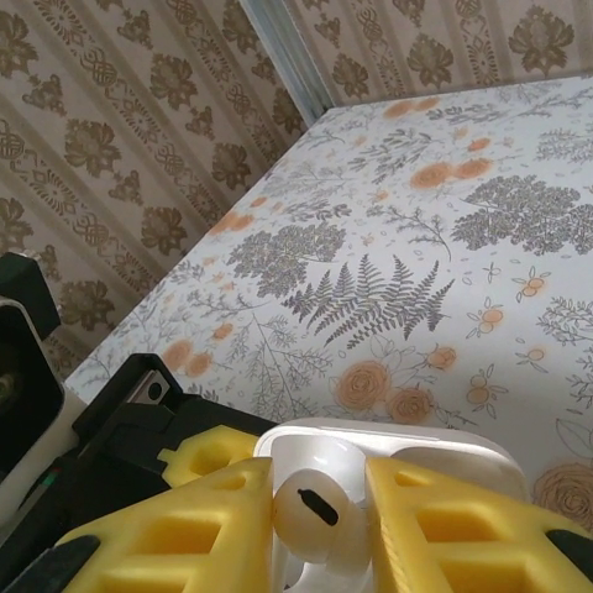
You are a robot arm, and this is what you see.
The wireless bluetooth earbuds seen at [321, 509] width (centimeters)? 1.4 centimeters
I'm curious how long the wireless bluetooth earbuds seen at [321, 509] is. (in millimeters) 22 millimeters
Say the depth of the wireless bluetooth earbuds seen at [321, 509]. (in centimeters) 8.5 centimeters
